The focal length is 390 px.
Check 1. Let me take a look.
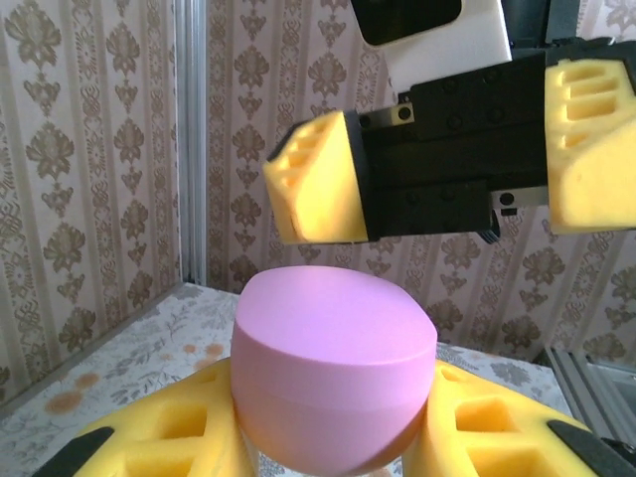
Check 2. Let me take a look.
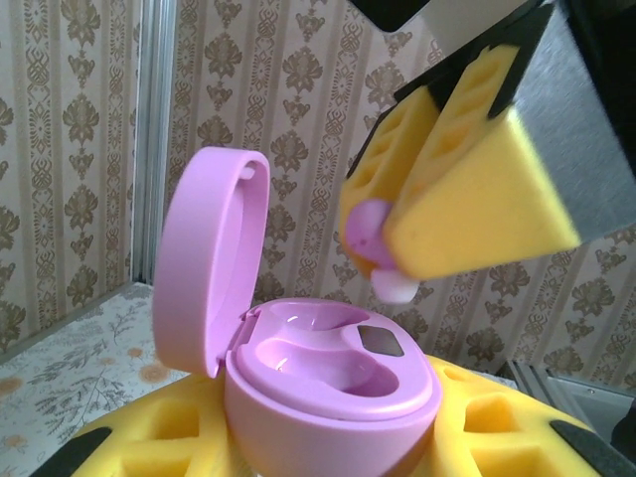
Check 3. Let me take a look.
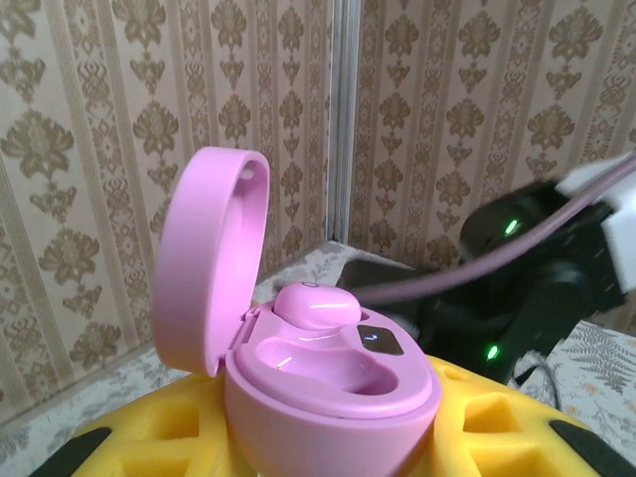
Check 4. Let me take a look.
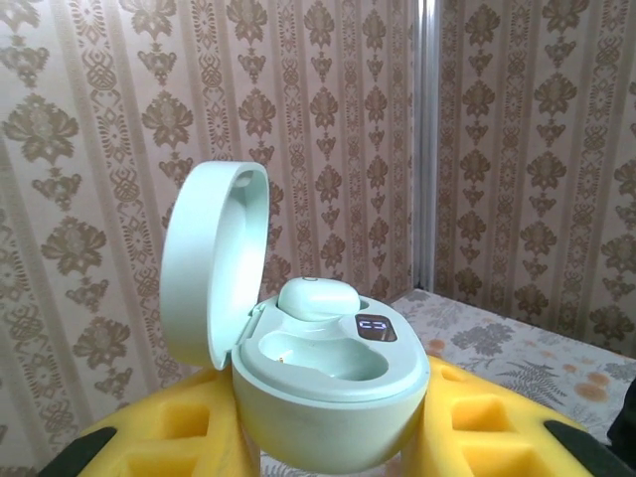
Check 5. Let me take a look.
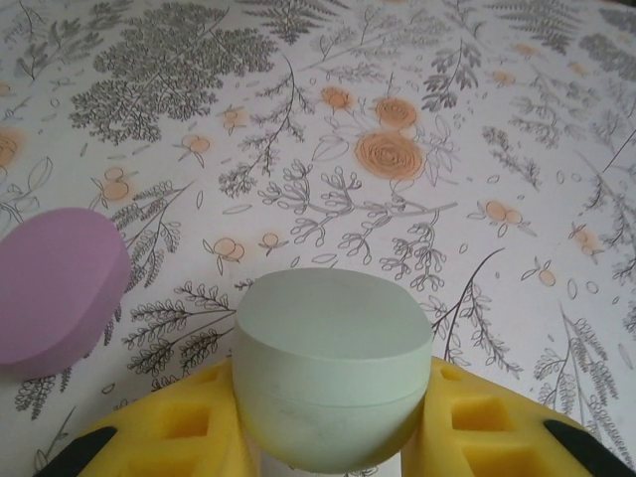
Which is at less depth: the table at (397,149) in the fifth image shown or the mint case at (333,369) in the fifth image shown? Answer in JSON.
{"answer": "mint case"}
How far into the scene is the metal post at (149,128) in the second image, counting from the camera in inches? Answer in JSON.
{"answer_in": 27.3}
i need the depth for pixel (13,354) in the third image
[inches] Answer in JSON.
{"answer_in": 17.6}
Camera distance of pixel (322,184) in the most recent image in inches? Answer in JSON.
{"answer_in": 7.9}
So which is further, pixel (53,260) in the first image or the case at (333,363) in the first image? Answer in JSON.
{"answer": "pixel (53,260) in the first image"}
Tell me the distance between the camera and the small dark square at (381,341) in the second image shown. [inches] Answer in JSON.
{"answer_in": 3.2}
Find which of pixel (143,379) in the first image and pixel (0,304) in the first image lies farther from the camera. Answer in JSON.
{"answer": "pixel (143,379) in the first image"}
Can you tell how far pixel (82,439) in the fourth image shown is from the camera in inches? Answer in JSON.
{"answer_in": 2.3}
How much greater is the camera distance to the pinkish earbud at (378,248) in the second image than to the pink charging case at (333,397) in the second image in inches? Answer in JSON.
{"answer_in": 1.5}
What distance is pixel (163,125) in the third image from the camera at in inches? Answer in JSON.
{"answer_in": 20.8}
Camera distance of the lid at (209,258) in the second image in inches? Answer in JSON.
{"answer_in": 2.1}
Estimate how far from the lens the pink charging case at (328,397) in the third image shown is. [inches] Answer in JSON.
{"answer_in": 2.2}
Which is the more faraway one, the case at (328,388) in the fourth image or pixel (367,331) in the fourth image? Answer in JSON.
{"answer": "pixel (367,331) in the fourth image"}
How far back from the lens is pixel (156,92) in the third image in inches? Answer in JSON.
{"answer_in": 19.9}
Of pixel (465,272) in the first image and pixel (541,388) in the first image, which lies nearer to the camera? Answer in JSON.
{"answer": "pixel (541,388) in the first image"}
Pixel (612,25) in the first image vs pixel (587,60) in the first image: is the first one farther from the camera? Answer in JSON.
{"answer": true}
